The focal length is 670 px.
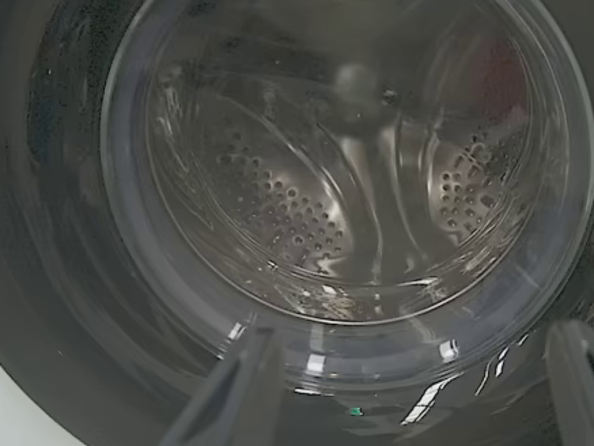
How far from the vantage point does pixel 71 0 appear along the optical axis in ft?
1.175

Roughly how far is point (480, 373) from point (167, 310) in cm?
20.3

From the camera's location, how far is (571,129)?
0.383 meters

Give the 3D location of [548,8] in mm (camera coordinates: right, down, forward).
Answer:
(132, -114, 337)

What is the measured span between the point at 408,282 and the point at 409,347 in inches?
1.83

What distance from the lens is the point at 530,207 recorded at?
1.379 feet

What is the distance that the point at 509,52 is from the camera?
0.375 meters

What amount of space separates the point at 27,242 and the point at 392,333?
23.2 centimetres

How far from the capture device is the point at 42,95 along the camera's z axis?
0.379m

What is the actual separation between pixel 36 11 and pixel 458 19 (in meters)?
0.219

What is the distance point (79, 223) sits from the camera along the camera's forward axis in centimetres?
41.3

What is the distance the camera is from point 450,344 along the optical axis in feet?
1.477

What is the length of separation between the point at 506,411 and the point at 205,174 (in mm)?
243

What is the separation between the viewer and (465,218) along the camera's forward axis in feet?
1.437

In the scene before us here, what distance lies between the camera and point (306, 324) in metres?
0.470

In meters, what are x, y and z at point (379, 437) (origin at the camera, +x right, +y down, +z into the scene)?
(0.053, 0.138, 0.428)

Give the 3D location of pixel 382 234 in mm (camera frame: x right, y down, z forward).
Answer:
(58, 8, 451)

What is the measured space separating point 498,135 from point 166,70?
0.658 feet
